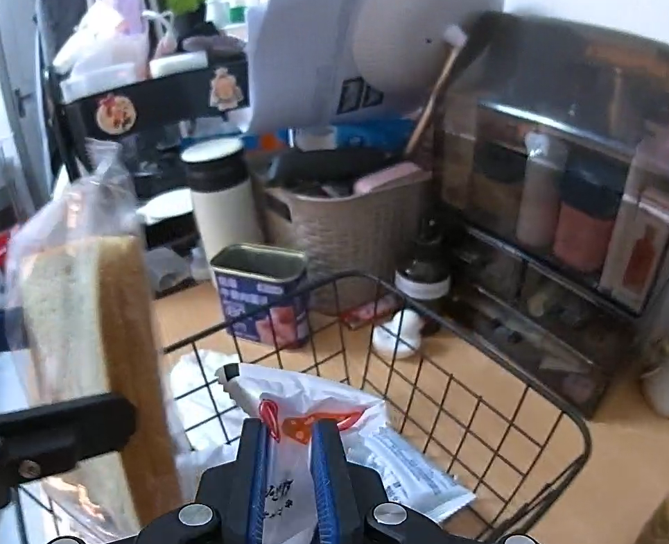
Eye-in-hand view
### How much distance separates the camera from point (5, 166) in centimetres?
210.7 cm

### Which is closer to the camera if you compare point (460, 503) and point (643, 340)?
point (460, 503)

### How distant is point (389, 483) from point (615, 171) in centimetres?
27.2 cm

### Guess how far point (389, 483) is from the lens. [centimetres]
25.1 cm

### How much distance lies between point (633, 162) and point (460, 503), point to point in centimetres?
26.3 cm

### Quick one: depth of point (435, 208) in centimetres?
42.7 cm

